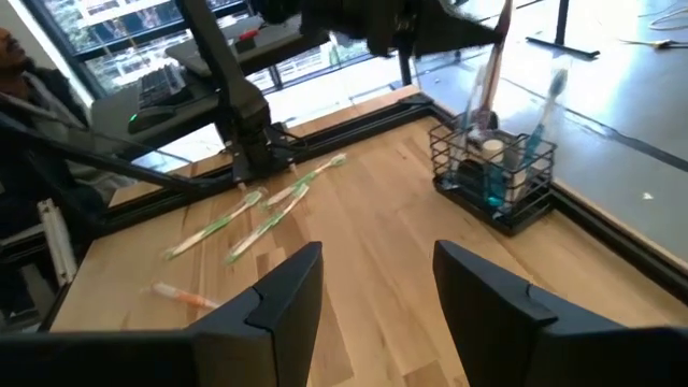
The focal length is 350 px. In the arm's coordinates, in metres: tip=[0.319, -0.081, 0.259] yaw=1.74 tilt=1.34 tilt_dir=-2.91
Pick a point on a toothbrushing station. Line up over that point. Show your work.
Toothbrushing station: pixel (495, 177)
Going straight down, the gripper lands: below the image
Gap right in the image: about 0.129 m
Gap up in the image: about 0.294 m
Image right, in the arm's axes = (cos(yaw), sin(yaw)) = (cos(1.74), sin(1.74)) = (-0.168, 0.986)
Image up, in the arm's axes = (-sin(yaw), cos(yaw)) = (-0.986, -0.168)
Move = gap right * image right + gap up * image up = 0.129 * (-0.168, 0.986) + 0.294 * (-0.986, -0.168) = (-0.312, 0.078) m
New position = tip + move = (0.319, -0.081) + (-0.312, 0.078) = (0.007, -0.003) m
Length of the move = sqrt((-0.312)^2 + 0.078^2) = 0.322 m
Lined up before the move (within 0.02 m)? 0.322 >= 0.02, so no
